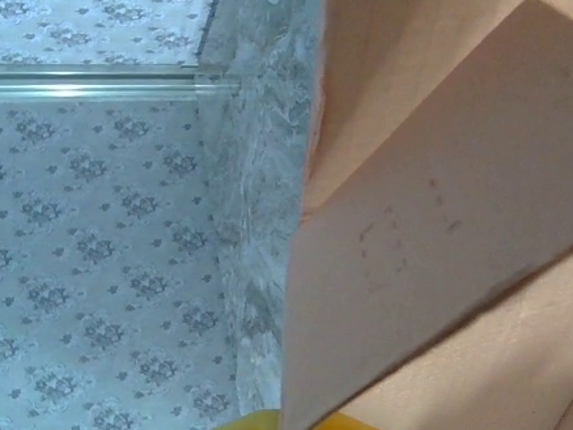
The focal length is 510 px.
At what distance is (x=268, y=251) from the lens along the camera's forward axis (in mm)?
482

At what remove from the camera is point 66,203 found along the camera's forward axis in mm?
694

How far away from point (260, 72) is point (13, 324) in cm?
45.5

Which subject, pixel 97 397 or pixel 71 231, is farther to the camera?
pixel 71 231

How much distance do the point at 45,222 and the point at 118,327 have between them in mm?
172

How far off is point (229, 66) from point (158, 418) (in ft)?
1.497

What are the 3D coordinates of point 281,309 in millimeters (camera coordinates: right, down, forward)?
(-4, 86, 462)

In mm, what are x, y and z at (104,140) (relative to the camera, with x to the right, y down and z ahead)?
(-261, -106, 732)

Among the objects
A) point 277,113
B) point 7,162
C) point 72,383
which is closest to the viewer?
point 277,113

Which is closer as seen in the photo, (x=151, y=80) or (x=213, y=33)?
(x=213, y=33)

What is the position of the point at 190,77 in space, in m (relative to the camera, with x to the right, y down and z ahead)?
(-0.143, -0.203, 0.766)

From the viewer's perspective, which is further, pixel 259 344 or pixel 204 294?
pixel 204 294

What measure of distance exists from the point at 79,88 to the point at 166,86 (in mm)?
122

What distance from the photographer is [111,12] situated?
2.017ft

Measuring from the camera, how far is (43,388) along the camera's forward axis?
2.063ft

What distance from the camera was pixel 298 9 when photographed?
37.1 centimetres

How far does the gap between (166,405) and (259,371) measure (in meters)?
0.198

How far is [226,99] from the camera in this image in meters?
0.580

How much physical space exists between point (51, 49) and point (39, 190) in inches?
7.32

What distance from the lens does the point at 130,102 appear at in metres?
0.758

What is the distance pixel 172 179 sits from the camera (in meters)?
0.749

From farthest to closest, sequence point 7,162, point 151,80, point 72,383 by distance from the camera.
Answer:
point 151,80
point 7,162
point 72,383

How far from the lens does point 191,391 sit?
2.239ft
